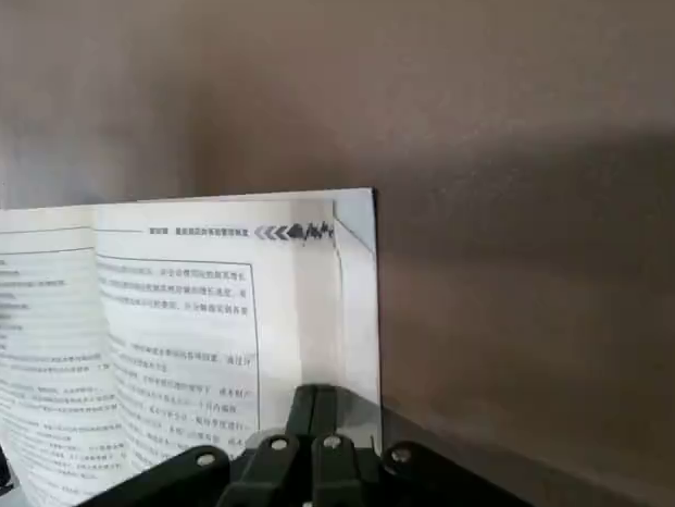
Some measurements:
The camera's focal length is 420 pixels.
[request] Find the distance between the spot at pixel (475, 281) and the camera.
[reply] 0.113 metres.
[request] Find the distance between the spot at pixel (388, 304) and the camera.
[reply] 0.131 metres.
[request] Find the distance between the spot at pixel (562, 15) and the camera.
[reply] 0.092 metres.
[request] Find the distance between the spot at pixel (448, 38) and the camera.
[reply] 0.111 metres.
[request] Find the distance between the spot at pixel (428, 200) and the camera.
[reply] 0.120 metres.
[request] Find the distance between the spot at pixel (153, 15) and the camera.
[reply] 0.223 metres.
